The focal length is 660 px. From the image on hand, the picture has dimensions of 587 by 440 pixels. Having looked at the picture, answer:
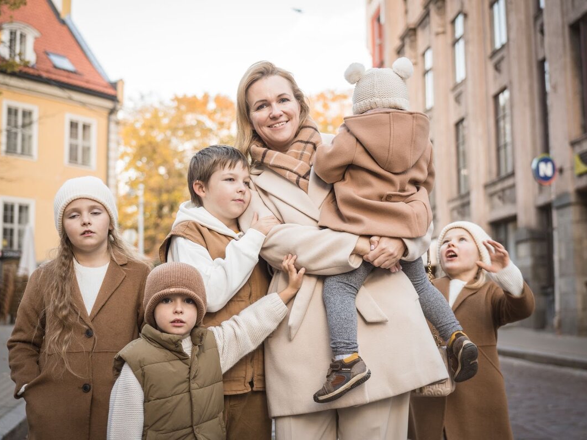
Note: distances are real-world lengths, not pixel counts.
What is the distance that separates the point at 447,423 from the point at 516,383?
18.9 feet

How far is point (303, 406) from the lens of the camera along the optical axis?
265cm

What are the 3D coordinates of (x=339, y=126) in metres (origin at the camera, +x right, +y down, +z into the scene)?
(0.21, -0.42, 2.96)

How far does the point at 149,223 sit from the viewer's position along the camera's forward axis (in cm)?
3803

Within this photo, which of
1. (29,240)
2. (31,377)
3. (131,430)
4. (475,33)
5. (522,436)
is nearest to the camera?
(131,430)

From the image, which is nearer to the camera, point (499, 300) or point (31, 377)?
point (31, 377)

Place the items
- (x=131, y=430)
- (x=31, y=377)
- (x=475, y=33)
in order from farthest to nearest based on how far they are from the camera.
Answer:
(x=475, y=33), (x=31, y=377), (x=131, y=430)

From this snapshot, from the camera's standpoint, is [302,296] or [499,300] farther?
[499,300]

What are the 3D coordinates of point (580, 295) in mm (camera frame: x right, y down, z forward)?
(6786, 1774, 15490)

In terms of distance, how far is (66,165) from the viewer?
29.1 m

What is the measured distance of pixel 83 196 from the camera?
10.8 feet

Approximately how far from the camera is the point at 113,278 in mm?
3367

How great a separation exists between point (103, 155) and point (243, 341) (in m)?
29.0

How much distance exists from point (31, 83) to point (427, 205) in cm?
2817

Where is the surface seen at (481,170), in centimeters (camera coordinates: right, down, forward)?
(633, -168, 2213)

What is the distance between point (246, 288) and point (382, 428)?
0.87 m

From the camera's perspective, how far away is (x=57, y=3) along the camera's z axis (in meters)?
32.5

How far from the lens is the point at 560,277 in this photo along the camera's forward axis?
16.1m

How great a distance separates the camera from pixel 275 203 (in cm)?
298

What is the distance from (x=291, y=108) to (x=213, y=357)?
48.3 inches

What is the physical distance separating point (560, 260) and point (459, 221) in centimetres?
1318

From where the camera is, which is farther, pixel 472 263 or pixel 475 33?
pixel 475 33

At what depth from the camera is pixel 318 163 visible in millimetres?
2808
